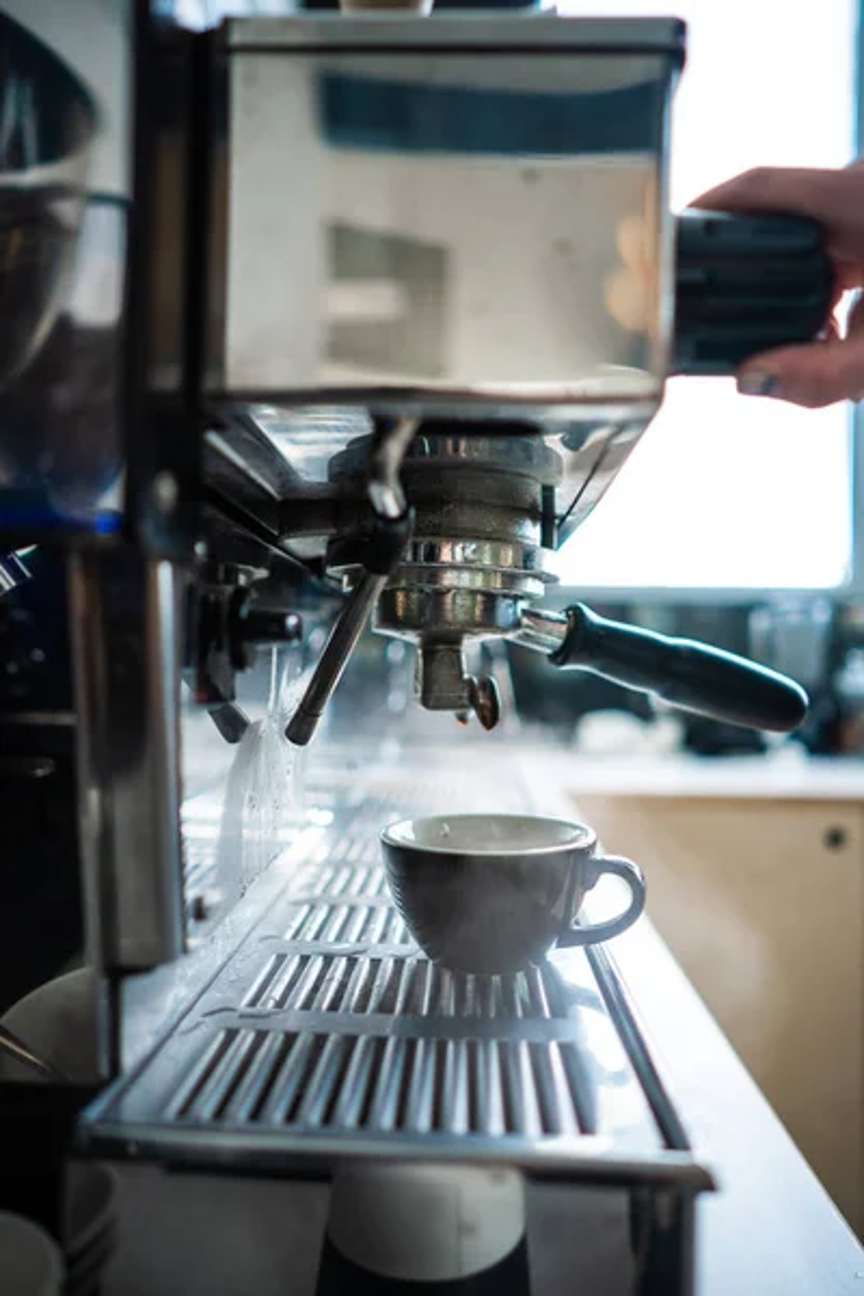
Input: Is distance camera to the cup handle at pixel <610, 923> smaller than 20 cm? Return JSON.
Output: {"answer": false}
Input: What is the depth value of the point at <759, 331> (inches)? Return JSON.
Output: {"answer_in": 15.7}
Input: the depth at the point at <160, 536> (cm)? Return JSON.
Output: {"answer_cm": 37.9}
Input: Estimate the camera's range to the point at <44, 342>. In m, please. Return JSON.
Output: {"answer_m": 0.373}
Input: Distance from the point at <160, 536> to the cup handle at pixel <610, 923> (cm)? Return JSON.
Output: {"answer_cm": 22.7}
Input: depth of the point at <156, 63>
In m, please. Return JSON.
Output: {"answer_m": 0.374}
